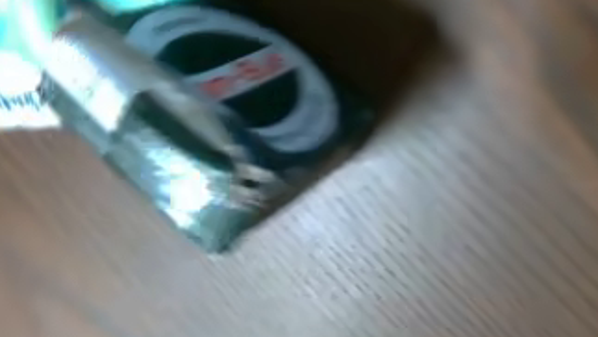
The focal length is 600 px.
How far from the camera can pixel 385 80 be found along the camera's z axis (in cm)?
17.2

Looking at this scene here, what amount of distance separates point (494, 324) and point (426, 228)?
3.7 centimetres

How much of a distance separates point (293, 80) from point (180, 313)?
0.12 metres

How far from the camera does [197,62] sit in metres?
0.15

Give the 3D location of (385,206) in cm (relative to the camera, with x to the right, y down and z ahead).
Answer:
(2.8, 1.2, 18.6)

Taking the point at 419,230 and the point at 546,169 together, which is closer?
the point at 546,169

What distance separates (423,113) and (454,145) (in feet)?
0.04

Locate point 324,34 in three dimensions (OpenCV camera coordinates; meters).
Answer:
(0.008, -0.040, 0.177)

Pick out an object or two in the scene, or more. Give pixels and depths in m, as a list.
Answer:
- dark box (221, 119): 0.136 m

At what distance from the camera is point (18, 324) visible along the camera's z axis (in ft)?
0.99

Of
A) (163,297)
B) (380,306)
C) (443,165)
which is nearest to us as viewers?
(443,165)

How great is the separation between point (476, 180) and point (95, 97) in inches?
4.02

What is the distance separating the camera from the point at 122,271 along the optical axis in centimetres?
25.4

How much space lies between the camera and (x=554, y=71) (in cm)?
14.9

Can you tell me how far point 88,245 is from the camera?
0.851 feet

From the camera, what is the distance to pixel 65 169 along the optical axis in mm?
251

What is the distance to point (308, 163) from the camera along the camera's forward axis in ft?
0.48

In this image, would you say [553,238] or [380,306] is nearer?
[553,238]
